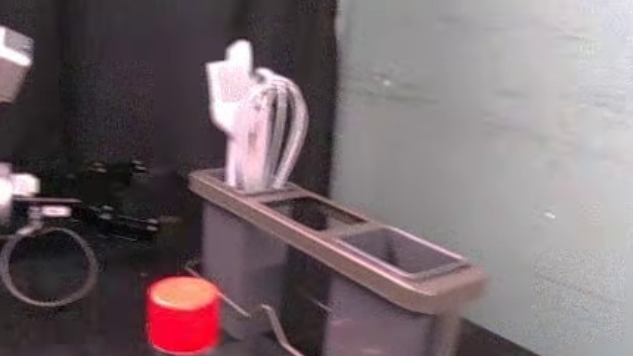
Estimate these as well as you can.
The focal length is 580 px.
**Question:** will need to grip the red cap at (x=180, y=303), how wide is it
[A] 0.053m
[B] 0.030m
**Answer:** B

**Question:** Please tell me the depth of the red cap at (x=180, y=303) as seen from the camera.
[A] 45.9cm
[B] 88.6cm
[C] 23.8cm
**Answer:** C

